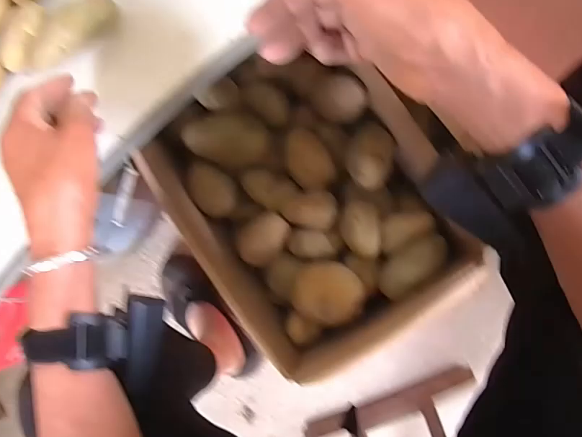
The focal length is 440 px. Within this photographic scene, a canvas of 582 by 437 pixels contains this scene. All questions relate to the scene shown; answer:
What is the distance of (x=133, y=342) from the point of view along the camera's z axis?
286 millimetres

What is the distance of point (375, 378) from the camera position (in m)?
0.693

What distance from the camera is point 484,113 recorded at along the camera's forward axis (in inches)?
7.65

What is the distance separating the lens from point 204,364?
0.532m

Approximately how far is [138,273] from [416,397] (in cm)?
53.0

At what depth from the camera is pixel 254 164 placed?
0.548m

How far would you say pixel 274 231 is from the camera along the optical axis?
21.86 inches

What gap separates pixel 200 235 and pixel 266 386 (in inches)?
13.33

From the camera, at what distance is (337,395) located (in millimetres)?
700

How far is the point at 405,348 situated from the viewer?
0.688 m

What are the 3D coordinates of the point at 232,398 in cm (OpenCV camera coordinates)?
(-10.3, 31.1, 72.3)

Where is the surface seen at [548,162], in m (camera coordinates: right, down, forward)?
(0.122, -0.031, 0.184)

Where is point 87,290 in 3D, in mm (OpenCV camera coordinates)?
(-127, 41, 253)

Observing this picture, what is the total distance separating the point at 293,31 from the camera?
0.242 m

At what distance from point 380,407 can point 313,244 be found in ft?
1.144
